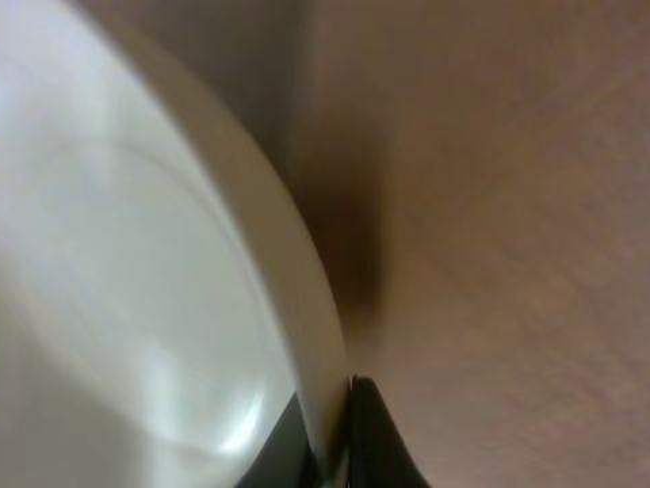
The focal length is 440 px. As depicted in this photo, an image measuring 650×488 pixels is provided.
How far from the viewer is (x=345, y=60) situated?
0.486 ft

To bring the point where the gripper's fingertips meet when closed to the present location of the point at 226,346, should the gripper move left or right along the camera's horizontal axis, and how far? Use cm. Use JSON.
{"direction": "left", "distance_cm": 3.2}

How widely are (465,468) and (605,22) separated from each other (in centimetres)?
14.2

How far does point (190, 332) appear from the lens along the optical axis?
0.484 ft

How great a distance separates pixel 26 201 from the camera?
15.5cm

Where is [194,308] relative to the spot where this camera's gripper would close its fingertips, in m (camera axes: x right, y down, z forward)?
(-0.043, -0.013, 0.050)

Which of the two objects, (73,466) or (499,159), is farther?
(73,466)

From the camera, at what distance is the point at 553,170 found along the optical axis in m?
0.123

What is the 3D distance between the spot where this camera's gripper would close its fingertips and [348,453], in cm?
3.0

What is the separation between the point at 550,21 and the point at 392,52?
4.6cm

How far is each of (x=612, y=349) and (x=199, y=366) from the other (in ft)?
0.417

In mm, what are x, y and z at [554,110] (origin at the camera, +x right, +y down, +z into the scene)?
(63, -37, 120)

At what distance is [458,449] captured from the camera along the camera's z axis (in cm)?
15.1

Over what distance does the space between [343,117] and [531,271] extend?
0.079m

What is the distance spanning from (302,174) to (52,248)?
0.095m

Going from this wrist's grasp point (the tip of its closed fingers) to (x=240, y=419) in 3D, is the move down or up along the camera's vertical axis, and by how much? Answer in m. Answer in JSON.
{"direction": "down", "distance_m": 0.024}

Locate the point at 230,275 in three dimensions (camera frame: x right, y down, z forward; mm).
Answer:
(-29, 10, 137)

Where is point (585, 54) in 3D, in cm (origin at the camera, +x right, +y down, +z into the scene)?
(6.9, -5.0, 11.4)

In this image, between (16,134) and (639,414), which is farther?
(16,134)

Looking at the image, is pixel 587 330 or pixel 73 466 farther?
pixel 73 466

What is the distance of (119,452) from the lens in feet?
0.538

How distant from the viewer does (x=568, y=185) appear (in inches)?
4.77

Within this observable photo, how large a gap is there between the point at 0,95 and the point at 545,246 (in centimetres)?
17.8

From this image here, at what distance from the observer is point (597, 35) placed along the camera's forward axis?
113 mm

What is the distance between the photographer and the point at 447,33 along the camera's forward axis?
0.131 meters
